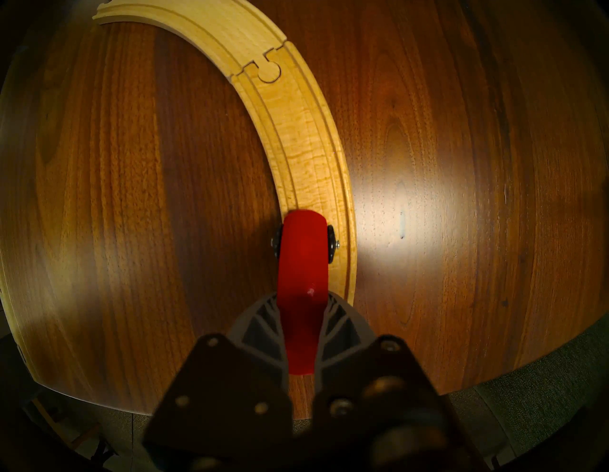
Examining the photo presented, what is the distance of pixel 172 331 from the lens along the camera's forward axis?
5.84 inches

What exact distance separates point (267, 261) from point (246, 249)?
1.5cm

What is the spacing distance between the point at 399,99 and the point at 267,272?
13.0 centimetres

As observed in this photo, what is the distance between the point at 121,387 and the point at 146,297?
0.10 m

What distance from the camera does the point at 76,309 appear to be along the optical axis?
0.488ft

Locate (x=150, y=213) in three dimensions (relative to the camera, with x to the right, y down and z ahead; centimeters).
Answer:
(-9.4, -1.3, 13.8)

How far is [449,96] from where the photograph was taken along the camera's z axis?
0.13 metres

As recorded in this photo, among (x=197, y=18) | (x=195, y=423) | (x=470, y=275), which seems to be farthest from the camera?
(x=470, y=275)

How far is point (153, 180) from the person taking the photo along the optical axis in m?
0.14

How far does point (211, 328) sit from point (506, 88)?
25.8cm

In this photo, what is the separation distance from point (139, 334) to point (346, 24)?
0.809 ft

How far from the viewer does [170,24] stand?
0.11 m

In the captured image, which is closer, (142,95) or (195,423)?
(195,423)

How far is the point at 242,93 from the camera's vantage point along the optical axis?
0.384 ft

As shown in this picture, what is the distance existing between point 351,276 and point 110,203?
161 mm

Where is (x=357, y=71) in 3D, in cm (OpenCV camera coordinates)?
(3.3, -9.5, 12.5)

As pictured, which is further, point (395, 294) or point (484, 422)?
point (484, 422)

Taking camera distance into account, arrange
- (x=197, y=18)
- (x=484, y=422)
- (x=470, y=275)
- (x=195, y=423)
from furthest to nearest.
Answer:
(x=484, y=422) > (x=470, y=275) > (x=197, y=18) > (x=195, y=423)

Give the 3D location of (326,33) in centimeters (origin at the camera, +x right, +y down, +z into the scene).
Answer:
(1.6, -12.0, 12.2)

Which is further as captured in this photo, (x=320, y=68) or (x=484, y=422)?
(x=484, y=422)

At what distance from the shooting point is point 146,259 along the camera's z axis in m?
0.14

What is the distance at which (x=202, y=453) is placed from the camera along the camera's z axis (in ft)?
0.13

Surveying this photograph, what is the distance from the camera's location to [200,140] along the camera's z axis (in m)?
0.13
